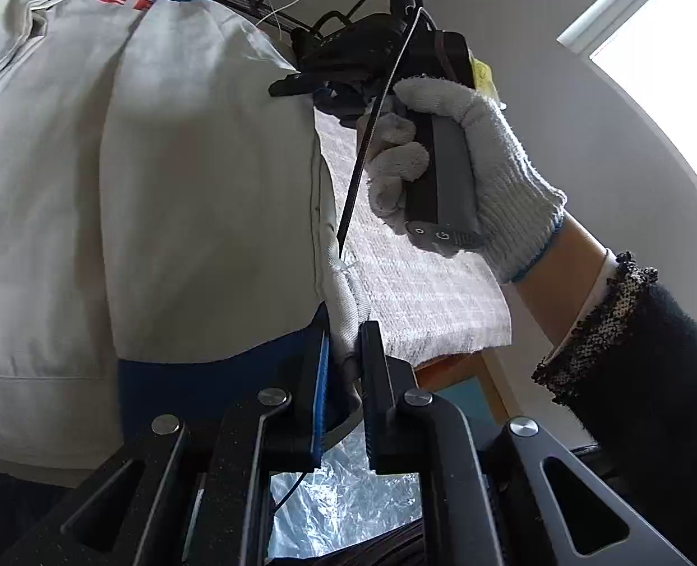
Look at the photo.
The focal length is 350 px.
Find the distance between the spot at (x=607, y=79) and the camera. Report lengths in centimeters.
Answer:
Close to 80.6 centimeters.
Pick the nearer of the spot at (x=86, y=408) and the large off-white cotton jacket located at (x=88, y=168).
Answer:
The spot at (x=86, y=408) is the nearer one.
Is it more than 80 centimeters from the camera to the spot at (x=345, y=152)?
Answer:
No
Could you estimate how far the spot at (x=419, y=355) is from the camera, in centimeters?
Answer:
The camera is 34.5 centimeters from the spot at (x=419, y=355).
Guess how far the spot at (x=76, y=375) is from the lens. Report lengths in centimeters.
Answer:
I'd estimate 13.0 centimeters.
